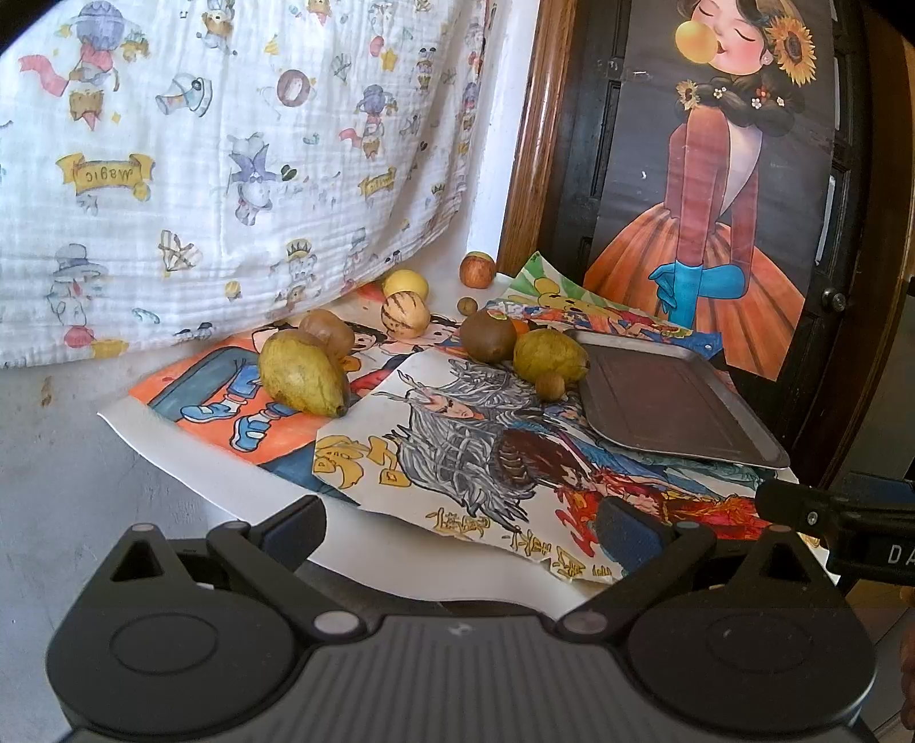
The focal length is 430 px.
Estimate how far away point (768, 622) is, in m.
0.048
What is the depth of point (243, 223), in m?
0.279
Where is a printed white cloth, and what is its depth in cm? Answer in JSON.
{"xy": [218, 160], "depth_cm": 23.3}
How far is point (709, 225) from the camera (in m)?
0.836
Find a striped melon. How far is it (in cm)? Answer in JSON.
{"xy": [405, 313], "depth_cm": 42.9}
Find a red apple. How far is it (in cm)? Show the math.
Pixel: (478, 269)
Opposite edges: (459, 268), (495, 271)
Size in the image = sqrt((495 - 459)^2 + (271 - 268)^2) = 36 px
Actual size ≈ 6.5 cm
Distance = focal length * actual size / size in the image = 430 * 6.5 / 36 = 77.6 cm
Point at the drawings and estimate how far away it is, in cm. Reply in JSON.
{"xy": [458, 458], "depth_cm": 25.3}
